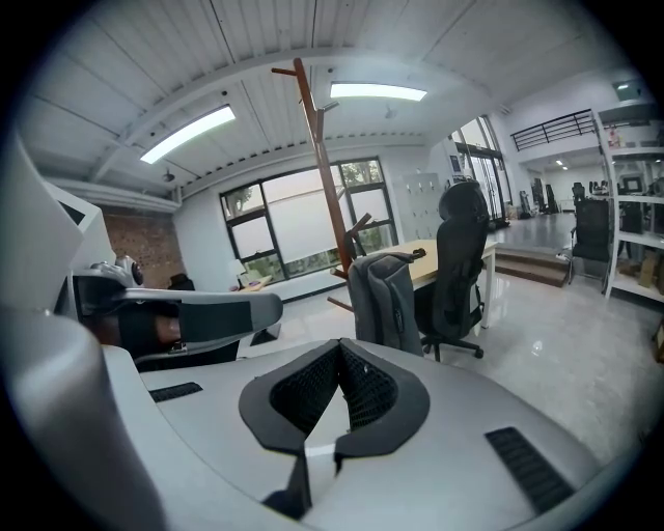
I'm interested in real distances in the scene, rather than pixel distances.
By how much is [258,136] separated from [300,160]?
0.899m

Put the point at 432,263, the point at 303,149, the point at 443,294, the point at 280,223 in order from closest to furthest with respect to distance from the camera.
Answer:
1. the point at 443,294
2. the point at 432,263
3. the point at 303,149
4. the point at 280,223

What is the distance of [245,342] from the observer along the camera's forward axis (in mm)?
1711

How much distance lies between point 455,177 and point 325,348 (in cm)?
420.6

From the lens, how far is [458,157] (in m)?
2.824

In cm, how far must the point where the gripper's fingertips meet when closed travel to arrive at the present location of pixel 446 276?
66.7

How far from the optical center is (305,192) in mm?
2839

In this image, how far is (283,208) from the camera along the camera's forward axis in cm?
282.2

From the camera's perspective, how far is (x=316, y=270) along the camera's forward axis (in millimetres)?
3131

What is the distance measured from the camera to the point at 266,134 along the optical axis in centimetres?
178.2

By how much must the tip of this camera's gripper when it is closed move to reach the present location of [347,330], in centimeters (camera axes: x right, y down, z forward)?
(9.6, 65.3, 147.8)

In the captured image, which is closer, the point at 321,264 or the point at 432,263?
the point at 432,263

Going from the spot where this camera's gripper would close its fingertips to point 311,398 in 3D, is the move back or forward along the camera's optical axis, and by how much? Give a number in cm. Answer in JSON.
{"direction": "back", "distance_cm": 3.3}

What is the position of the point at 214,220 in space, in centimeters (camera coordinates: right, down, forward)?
(-233.5, -82.1, 242.6)

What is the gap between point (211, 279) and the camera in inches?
101.54

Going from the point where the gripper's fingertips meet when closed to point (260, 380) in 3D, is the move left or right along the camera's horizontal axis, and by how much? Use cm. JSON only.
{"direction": "left", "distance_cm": 2.9}

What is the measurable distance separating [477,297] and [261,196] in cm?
332.9

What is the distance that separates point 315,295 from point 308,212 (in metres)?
1.602

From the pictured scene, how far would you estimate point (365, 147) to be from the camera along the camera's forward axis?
2.640 meters

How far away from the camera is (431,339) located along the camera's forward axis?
2.981 ft

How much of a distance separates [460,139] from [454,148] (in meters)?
0.608

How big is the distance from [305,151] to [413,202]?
2.080 m

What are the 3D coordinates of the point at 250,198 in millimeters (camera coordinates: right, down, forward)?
(-1697, -1263, 2652)

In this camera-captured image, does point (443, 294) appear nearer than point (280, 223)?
Yes

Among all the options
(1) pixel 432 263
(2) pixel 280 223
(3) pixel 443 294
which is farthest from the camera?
(2) pixel 280 223

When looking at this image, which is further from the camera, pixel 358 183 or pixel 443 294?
pixel 358 183

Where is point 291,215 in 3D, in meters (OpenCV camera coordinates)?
(-0.917, -0.943, 2.866)
